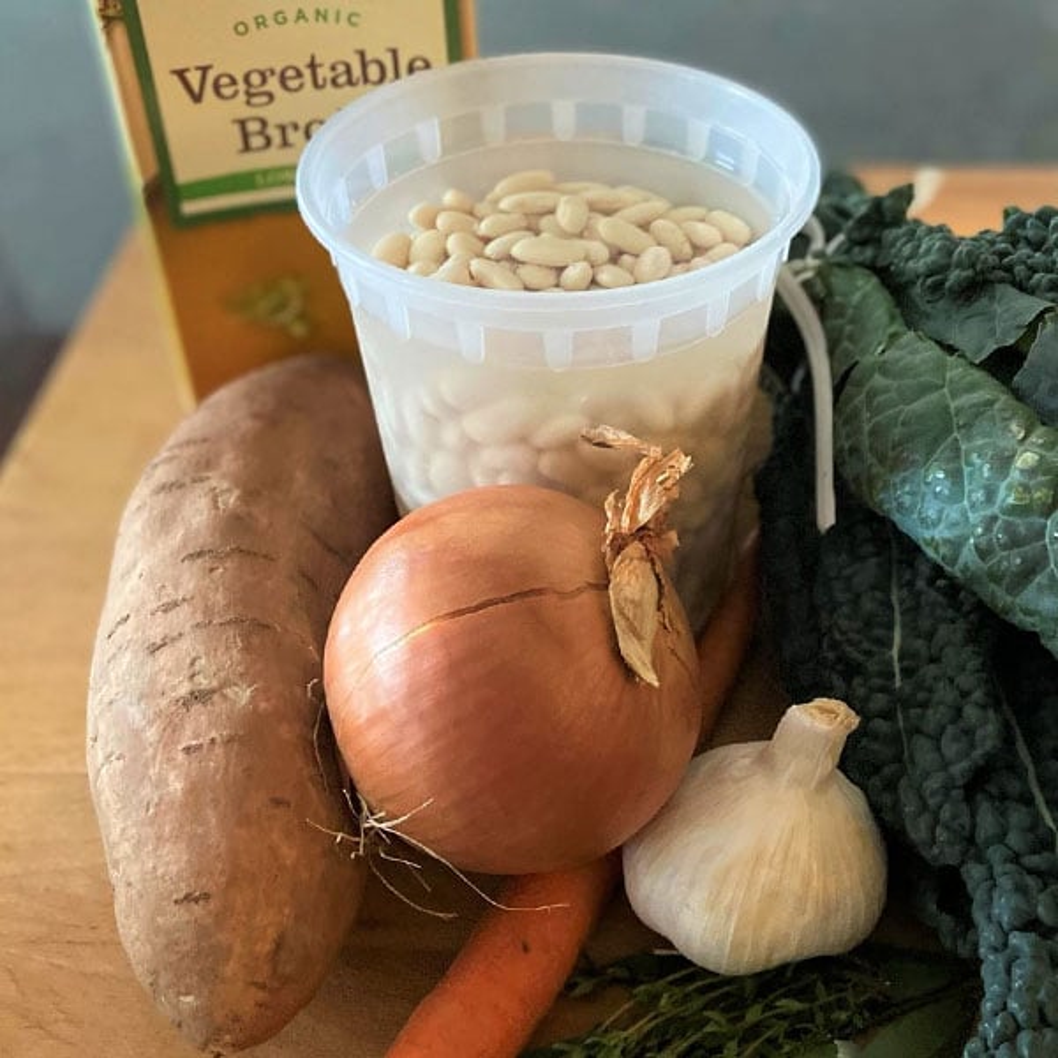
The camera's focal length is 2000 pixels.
Grasp planning: width of the clear plastic tub at pixel (566,344)? A rough figure will do. Say it as you would aloud. one hundred seventeen millimetres
Looking at the picture, what's the actual width of the white string at pixel (819,387)? A rough figure will do. Say it as you would aloud. four millimetres
Wider than 100 millimetres? I mean the yellow onion at pixel (505,686). Write 1 for yes and 0 for no. 0
ok so the sweet potato at pixel (231,700) and the carrot at pixel (729,633), which one is further away from the camera in this shot the carrot
Compute the depth of the clear plastic tub at pixel (566,344) in camera coordinates. A rough figure will do. Say it as you would aloud. four hundred thirty-two millimetres
